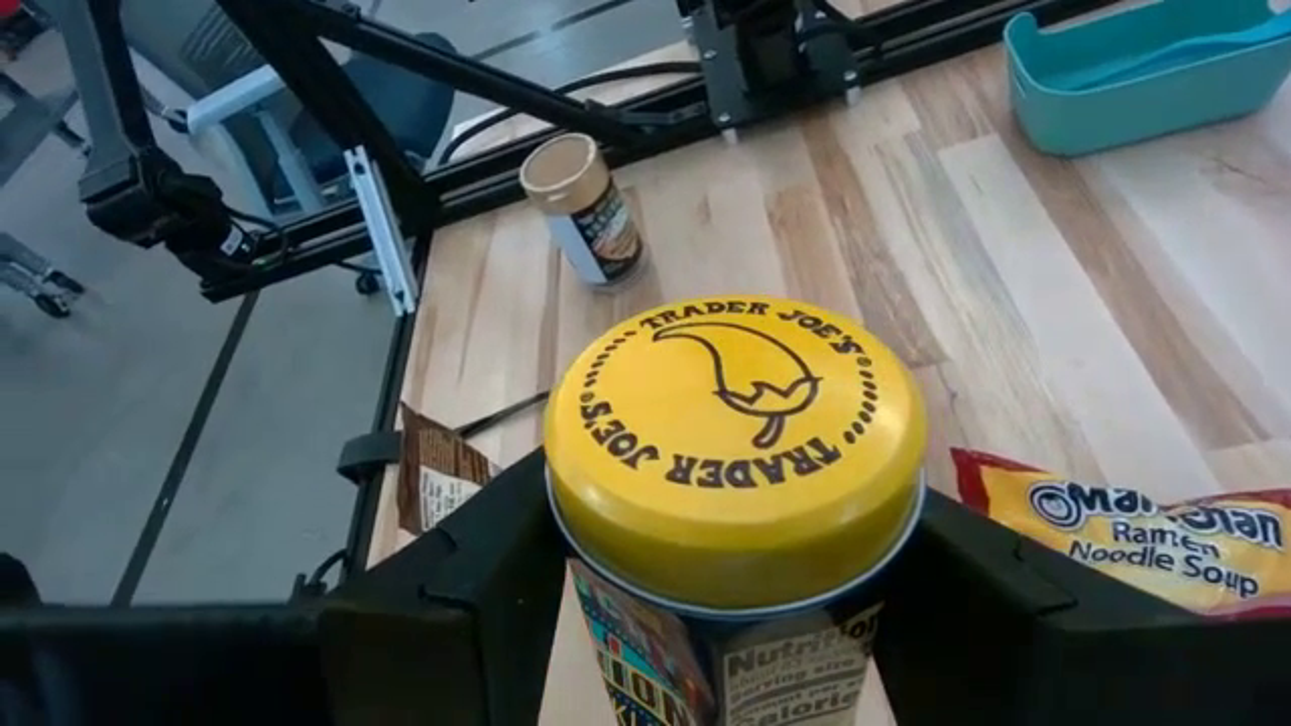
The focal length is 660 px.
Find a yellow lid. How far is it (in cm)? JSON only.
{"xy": [737, 426], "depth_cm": 7.5}
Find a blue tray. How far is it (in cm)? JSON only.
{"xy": [1078, 122], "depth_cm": 41.7}
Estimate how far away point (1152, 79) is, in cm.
38.9
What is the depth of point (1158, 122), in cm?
41.5
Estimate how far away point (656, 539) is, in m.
0.07
